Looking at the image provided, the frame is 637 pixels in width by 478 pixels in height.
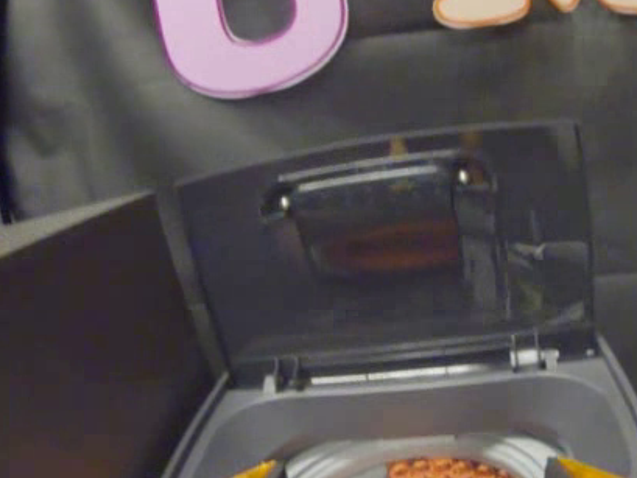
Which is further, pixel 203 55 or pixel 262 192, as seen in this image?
pixel 203 55

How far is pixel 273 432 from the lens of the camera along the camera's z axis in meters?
0.45

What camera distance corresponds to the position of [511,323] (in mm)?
408

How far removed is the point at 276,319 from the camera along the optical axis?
0.46 m

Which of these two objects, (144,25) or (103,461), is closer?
(103,461)

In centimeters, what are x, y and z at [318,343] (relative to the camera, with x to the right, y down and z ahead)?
(-0.2, 10.9, 45.9)

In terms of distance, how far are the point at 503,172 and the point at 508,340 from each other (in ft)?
0.55

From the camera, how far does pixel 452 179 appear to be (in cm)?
38.3

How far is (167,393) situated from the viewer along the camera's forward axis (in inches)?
16.61

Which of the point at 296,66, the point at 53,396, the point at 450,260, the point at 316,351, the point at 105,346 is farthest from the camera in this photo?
the point at 296,66

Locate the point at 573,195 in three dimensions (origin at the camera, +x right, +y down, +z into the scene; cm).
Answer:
(19.9, -4.2, 36.5)

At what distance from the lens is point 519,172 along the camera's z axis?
37.1cm

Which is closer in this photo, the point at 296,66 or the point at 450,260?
the point at 450,260

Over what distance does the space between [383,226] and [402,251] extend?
0.093ft

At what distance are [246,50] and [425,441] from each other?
0.55m

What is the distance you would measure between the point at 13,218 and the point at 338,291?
0.63m

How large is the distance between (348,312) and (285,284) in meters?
0.06

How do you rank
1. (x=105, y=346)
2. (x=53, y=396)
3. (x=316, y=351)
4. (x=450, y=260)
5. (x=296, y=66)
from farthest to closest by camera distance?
(x=296, y=66)
(x=316, y=351)
(x=450, y=260)
(x=105, y=346)
(x=53, y=396)

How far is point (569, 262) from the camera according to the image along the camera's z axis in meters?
0.38

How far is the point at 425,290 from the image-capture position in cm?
41.8

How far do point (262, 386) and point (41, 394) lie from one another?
229 mm

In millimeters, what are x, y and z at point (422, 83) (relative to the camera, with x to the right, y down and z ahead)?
(113, -207, 553)

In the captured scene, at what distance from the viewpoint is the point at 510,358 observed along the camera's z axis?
0.41m
